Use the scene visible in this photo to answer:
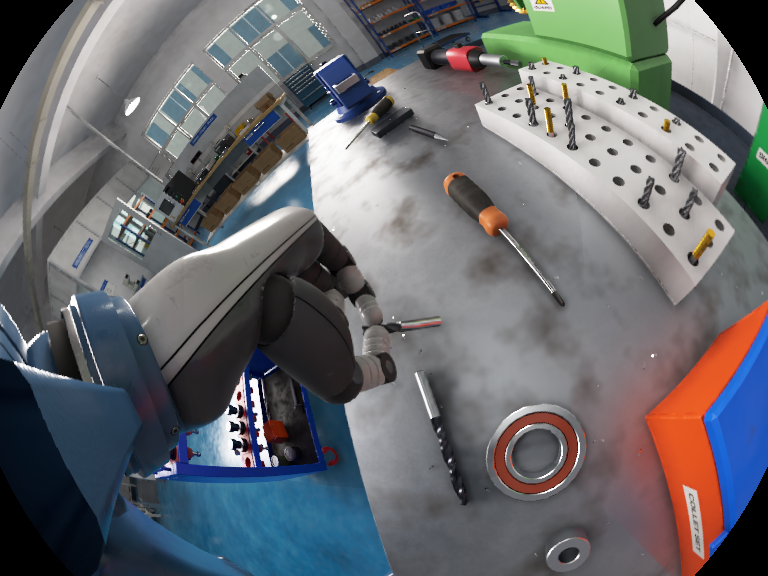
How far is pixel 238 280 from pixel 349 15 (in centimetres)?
685.0

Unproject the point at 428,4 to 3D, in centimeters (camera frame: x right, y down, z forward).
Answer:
(104.7, -666.9, 323.1)

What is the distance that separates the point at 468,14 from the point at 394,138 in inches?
295.37

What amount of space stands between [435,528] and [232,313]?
242mm

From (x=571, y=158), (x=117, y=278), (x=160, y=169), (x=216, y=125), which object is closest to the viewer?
(x=571, y=158)

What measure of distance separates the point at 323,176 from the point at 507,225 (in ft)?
1.464

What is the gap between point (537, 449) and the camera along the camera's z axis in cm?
15.0

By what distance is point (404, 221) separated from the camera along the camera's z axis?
0.336 m

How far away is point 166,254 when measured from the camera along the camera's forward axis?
12.811ft

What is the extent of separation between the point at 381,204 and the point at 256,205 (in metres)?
3.450

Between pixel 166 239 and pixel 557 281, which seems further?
pixel 166 239

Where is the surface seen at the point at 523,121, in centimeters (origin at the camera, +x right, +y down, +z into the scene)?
(17.9, -21.3, 24.4)

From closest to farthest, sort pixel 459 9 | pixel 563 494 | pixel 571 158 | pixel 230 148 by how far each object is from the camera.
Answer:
pixel 563 494 → pixel 571 158 → pixel 230 148 → pixel 459 9

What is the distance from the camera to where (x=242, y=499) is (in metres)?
1.150

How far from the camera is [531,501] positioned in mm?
129

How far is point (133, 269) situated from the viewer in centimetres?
589.8

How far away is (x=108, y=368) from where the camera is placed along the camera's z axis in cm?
3.4

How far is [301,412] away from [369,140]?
1123 millimetres

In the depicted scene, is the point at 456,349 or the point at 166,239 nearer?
the point at 456,349

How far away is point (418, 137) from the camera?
417 mm

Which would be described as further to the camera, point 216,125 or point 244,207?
point 244,207

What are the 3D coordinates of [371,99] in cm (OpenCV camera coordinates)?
(-3.7, -56.3, 61.8)

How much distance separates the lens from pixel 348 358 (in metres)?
0.126
